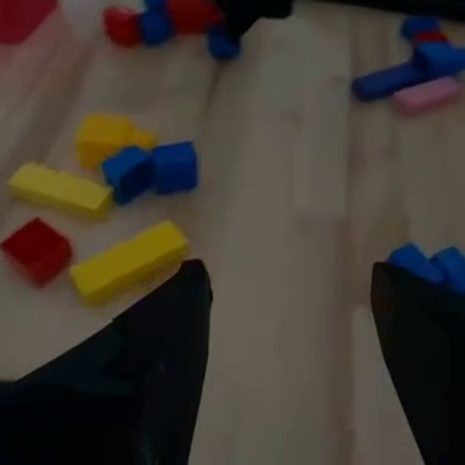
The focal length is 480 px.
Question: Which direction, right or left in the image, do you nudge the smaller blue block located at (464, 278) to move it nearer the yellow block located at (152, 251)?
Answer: left

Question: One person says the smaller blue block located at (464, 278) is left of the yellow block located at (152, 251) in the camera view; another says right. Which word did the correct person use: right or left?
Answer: right

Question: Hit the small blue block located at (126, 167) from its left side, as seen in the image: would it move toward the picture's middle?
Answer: yes

